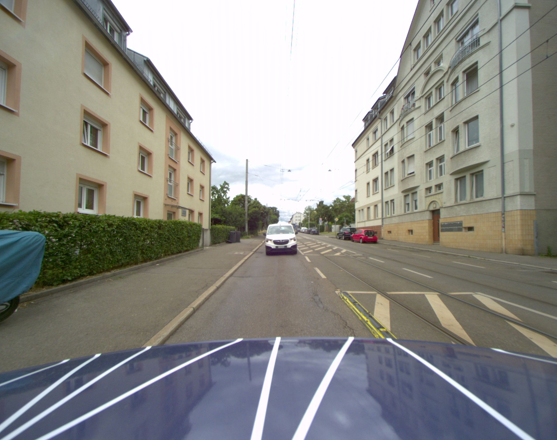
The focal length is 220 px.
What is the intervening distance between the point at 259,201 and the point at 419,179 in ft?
62.3

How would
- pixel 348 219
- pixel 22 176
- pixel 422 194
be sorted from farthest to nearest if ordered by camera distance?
1. pixel 348 219
2. pixel 422 194
3. pixel 22 176

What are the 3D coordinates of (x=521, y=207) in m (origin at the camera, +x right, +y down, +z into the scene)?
(12.10, -0.59, 10.80)

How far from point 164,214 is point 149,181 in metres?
2.37

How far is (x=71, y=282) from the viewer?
484 cm

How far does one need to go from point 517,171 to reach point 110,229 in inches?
695

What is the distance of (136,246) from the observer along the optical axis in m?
7.02

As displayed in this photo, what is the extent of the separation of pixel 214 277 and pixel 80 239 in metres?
3.49

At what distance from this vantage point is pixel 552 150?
35.9ft

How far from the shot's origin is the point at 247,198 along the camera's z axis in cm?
2991

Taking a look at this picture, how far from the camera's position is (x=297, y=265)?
853cm

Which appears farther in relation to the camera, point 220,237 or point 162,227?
point 220,237

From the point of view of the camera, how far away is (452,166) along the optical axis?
15.0 m

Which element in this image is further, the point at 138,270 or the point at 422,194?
the point at 422,194

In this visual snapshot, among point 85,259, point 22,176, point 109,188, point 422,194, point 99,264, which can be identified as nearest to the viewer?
point 85,259

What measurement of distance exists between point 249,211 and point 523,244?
27.3 m

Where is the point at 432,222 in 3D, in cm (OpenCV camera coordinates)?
(1224, 24, 1719)

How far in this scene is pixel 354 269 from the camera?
793cm

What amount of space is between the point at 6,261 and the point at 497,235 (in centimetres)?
1793

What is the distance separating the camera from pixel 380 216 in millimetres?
25693

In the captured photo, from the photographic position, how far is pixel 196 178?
19.1m

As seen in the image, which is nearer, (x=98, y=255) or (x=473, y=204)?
(x=98, y=255)

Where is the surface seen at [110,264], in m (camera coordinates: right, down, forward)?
(-4.70, 1.26, 5.97)
